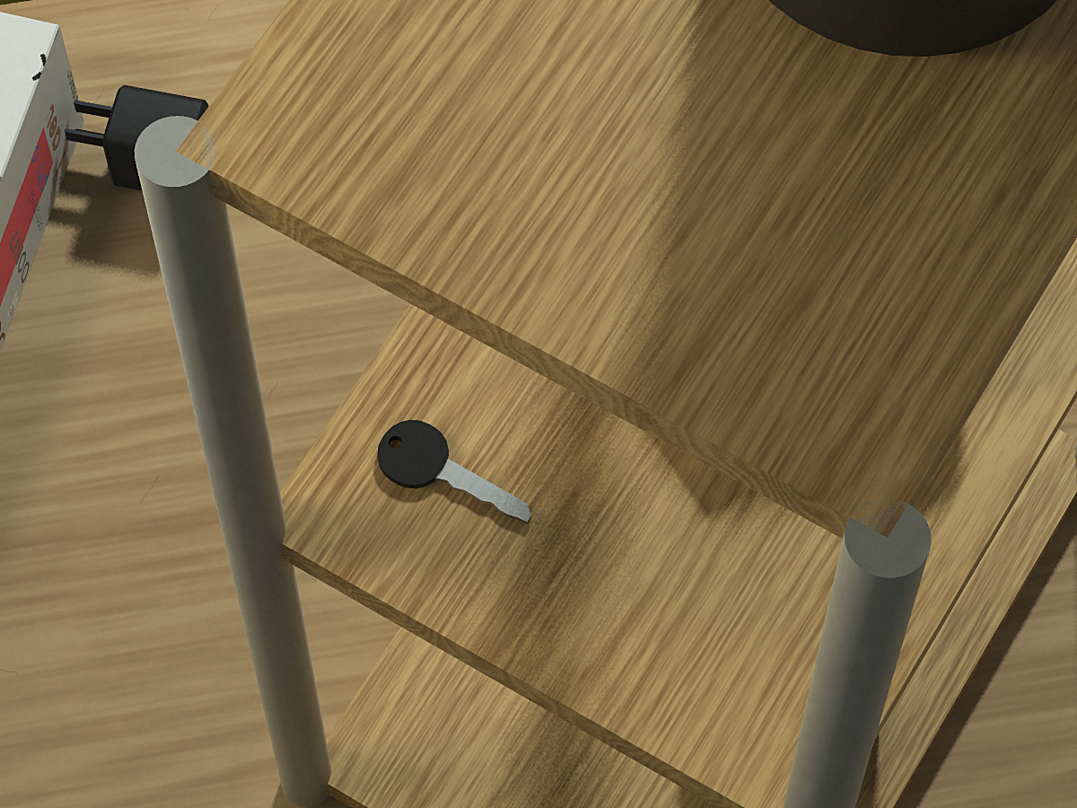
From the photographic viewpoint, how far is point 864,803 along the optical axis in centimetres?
108.3

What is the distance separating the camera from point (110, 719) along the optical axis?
1.11m

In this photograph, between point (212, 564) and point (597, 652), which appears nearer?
point (597, 652)

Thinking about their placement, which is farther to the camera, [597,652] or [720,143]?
[597,652]

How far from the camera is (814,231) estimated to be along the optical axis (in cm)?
69.2

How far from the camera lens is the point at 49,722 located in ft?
3.64

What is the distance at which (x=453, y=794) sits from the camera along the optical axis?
1084 mm

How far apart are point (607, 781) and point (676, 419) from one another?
43.3 centimetres

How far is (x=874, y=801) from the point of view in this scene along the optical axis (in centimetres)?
108.3

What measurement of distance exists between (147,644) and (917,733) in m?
0.28

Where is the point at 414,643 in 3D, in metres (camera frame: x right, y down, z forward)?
(-0.044, 0.085, 1.108)

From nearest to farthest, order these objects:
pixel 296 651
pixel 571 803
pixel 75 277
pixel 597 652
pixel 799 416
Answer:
pixel 799 416
pixel 597 652
pixel 296 651
pixel 571 803
pixel 75 277

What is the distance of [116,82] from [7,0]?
0.63 m

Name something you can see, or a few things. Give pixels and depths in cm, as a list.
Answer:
- key (434,464): 90.0 cm

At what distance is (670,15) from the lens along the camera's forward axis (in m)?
0.72

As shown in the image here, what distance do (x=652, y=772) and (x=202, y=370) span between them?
0.36 metres

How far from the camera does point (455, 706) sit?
1098mm

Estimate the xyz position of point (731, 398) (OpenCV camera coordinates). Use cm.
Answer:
(4.2, -0.1, 67.5)
